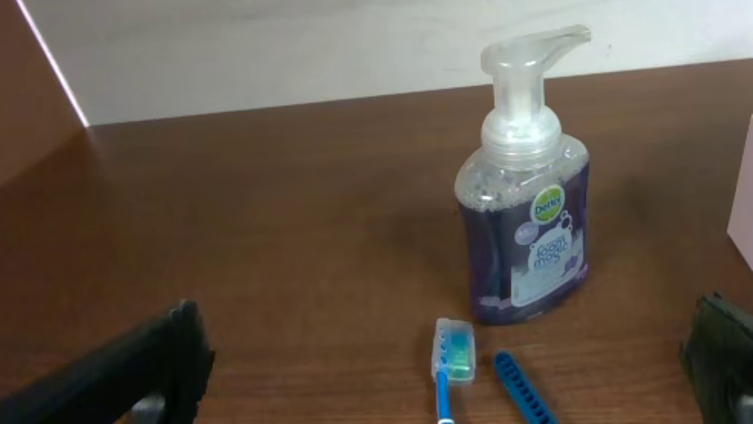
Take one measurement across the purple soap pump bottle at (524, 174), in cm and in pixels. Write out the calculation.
Real size ≈ 7.1 cm
Edge pixels: (458, 174), (587, 175)
Apparent size = √((587 - 458)² + (175 - 174)²) = 129 px
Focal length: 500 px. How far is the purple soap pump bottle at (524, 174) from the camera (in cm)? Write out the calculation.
Distance = focal length · real size / apparent size = 500 · 7.1 / 129 = 27.5 cm
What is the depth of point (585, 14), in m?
0.581
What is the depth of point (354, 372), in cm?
28.7
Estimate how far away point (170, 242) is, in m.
0.421
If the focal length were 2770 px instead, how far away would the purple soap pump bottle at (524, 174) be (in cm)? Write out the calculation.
Distance = focal length · real size / apparent size = 2770 · 7.1 / 129 = 152.5 cm
